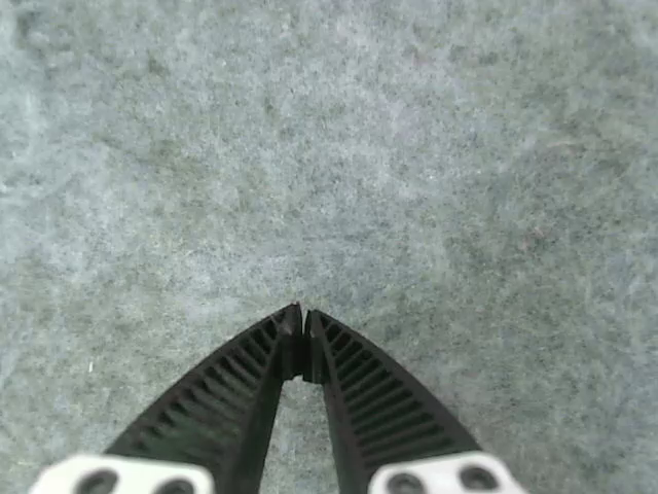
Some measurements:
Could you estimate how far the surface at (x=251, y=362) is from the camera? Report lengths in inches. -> around 4.2 inches
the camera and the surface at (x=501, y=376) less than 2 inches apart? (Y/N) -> N
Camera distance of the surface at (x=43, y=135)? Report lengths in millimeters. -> around 145 millimeters
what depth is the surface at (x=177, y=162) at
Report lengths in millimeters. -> around 143 millimeters
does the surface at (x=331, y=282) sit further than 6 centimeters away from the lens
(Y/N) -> Y
